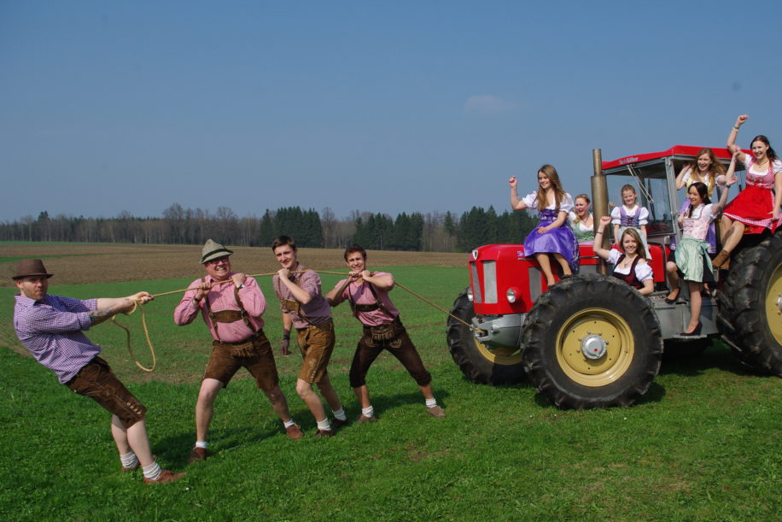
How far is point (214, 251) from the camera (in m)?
5.65
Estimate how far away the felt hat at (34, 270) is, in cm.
505.0
